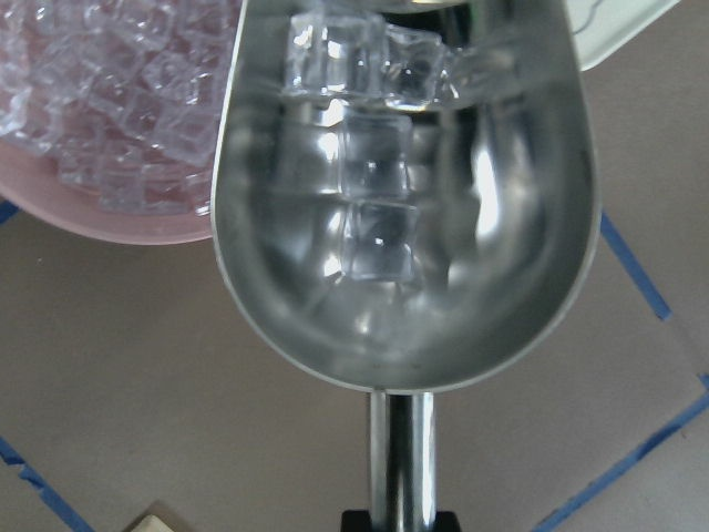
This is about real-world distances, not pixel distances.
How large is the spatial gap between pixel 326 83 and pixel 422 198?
0.043 metres

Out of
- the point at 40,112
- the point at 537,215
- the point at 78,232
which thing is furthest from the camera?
the point at 40,112

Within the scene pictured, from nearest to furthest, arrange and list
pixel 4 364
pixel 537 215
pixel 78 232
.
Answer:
1. pixel 537 215
2. pixel 78 232
3. pixel 4 364

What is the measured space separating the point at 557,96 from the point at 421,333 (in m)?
0.076

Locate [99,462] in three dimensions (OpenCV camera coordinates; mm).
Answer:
(-167, 129, 333)

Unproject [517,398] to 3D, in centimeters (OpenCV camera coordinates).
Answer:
(11.3, 9.3, 35.6)

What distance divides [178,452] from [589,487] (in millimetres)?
290

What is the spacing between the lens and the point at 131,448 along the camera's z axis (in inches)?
13.14

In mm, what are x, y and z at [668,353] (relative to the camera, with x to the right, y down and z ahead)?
(222, 63, 363)

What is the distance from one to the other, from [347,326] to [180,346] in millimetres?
225

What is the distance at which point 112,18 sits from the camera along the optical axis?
253mm

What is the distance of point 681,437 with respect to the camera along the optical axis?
1.221ft

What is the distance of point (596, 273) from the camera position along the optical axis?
0.350 m

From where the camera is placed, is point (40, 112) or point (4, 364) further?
point (4, 364)

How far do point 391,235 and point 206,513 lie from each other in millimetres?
293

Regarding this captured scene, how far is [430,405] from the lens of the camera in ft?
0.392

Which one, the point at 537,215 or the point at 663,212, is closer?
the point at 537,215

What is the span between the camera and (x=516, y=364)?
1.155ft

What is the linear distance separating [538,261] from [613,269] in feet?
0.823

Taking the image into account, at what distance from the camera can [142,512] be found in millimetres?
339

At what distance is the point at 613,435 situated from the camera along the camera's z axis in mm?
367

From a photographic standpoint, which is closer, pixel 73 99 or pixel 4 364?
pixel 73 99

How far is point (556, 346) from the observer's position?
0.355 m
